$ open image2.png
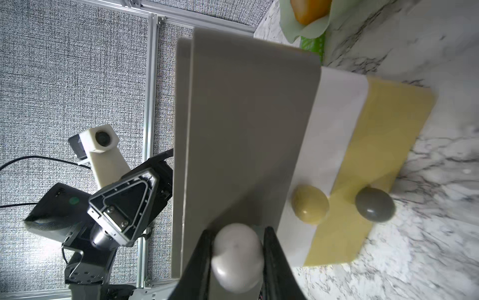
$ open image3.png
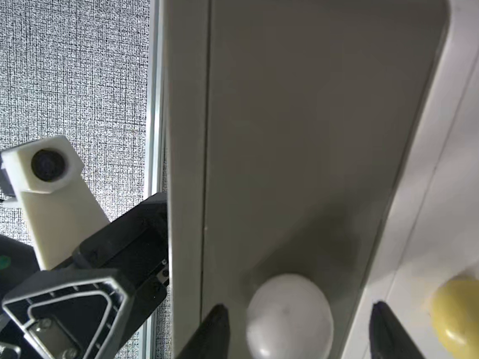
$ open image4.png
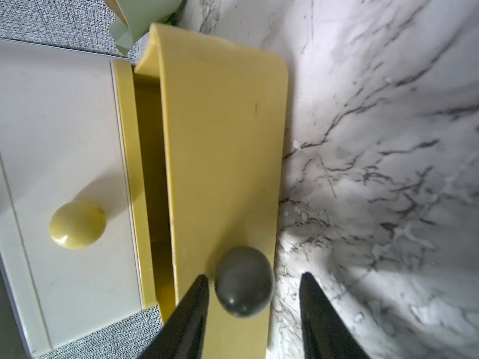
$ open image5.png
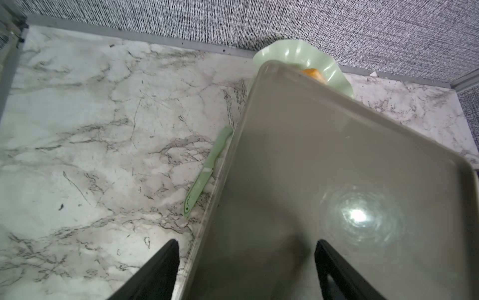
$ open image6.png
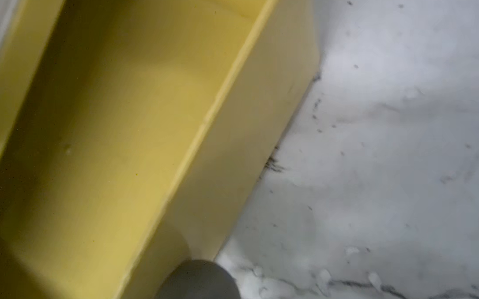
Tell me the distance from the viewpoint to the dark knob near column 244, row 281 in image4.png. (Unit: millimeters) 84
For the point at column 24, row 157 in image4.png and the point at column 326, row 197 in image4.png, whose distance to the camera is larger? point at column 24, row 157 in image4.png
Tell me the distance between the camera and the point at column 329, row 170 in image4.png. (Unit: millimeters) 88
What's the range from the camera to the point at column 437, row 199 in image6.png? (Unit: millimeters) 106
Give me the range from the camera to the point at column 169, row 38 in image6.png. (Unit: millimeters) 145
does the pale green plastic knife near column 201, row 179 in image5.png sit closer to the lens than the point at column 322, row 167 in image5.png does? no
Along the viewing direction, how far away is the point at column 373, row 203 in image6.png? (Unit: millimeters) 113
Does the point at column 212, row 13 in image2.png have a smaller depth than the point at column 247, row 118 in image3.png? no
